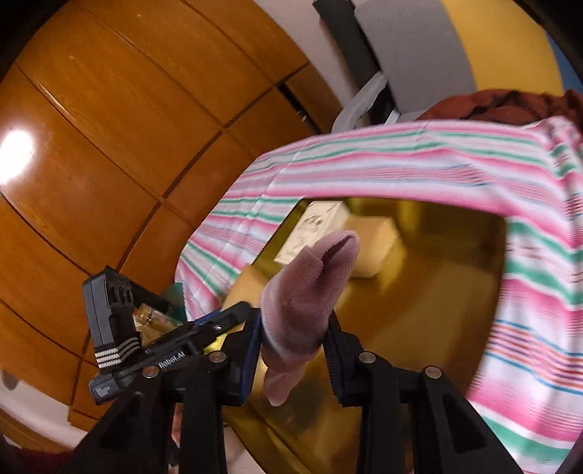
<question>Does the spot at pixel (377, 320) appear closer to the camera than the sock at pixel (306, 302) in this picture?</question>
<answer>No</answer>
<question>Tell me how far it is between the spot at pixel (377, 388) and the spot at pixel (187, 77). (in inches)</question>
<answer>40.8 inches</answer>
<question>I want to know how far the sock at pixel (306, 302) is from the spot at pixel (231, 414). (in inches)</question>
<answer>7.0 inches</answer>
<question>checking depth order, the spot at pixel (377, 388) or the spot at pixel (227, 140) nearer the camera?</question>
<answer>The spot at pixel (377, 388)</answer>
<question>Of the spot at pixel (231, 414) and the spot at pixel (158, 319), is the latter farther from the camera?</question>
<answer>Yes</answer>
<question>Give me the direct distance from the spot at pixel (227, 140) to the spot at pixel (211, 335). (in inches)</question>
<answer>33.5 inches</answer>
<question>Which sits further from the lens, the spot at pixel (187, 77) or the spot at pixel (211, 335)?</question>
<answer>The spot at pixel (187, 77)</answer>
